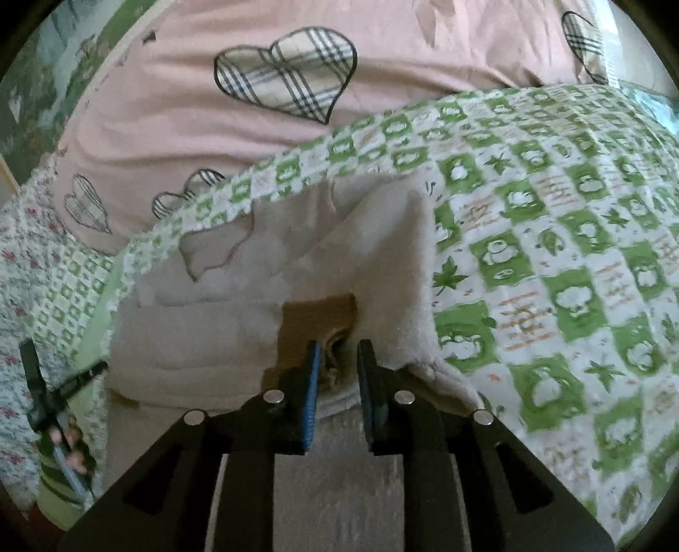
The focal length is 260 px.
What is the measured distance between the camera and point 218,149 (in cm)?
36.2

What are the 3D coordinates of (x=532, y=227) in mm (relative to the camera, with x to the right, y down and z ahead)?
(143, -39, 149)

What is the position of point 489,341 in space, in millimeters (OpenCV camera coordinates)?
(90, 35, 133)

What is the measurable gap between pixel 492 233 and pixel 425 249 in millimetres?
58

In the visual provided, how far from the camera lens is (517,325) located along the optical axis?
0.127 metres

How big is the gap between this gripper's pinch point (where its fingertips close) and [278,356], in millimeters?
72

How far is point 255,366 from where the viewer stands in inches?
7.74

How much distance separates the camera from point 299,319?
0.193 metres

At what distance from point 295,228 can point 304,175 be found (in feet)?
0.370

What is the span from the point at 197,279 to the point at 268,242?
0.364 ft

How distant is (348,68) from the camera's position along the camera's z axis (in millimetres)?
272

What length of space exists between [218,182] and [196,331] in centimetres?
27.5

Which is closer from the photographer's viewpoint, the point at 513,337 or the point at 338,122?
the point at 513,337

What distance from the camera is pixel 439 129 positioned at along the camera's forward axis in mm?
263

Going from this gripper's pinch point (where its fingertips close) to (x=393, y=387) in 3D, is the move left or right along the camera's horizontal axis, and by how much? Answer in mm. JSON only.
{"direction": "right", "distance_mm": 19}

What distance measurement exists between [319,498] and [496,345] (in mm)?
139

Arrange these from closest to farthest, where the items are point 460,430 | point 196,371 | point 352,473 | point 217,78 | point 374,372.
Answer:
point 460,430 < point 374,372 < point 352,473 < point 196,371 < point 217,78

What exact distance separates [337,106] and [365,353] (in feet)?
1.184

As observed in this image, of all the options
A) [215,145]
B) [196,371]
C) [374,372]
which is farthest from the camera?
[215,145]

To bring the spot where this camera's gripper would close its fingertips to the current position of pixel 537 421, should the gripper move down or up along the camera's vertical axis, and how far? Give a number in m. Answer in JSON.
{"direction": "down", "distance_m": 0.036}

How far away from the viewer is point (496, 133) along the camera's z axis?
0.212 meters

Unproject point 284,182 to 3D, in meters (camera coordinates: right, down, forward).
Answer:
(-0.071, -0.135, 0.338)

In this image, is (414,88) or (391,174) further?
(414,88)

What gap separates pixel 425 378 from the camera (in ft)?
0.402

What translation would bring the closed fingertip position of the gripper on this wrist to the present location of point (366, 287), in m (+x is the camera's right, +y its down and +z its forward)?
(0.020, -0.032, 0.050)

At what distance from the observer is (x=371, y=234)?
0.667ft

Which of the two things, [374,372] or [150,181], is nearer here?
[374,372]
